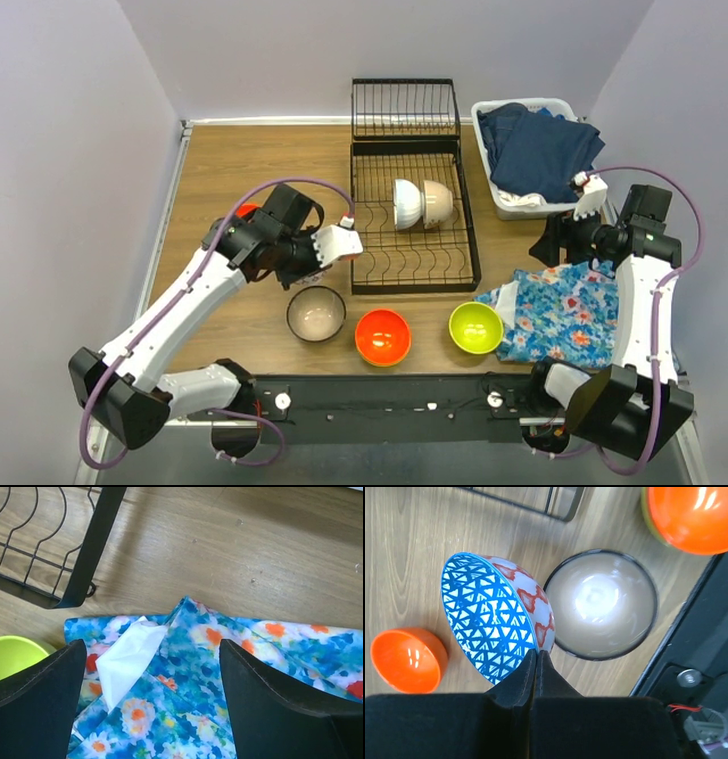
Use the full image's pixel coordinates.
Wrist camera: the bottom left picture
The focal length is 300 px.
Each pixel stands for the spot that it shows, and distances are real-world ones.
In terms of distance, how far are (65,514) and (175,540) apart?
12.3cm

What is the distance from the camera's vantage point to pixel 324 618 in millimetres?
297

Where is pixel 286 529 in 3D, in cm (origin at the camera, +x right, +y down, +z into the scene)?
(10.2, -9.1, 29.5)

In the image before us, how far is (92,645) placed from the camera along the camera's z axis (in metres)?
0.32

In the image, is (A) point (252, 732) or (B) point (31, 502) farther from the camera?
(B) point (31, 502)

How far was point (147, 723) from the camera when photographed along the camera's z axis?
0.31 metres

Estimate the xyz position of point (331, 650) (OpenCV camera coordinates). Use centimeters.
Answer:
(13.8, 2.4, 28.7)

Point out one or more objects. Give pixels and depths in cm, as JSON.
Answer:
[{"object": "floral cloth", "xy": [277, 659], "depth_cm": 29.2}]

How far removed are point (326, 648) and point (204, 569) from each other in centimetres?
13.6

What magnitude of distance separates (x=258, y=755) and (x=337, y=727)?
47 millimetres

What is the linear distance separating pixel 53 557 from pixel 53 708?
26.2cm

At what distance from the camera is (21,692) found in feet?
0.27

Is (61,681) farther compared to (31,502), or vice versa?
(31,502)

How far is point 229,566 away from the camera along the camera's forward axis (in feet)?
1.00

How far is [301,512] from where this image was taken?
292 mm

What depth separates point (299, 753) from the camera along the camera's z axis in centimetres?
6.5

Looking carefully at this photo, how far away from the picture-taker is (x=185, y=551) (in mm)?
310

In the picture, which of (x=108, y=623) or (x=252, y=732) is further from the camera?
(x=108, y=623)
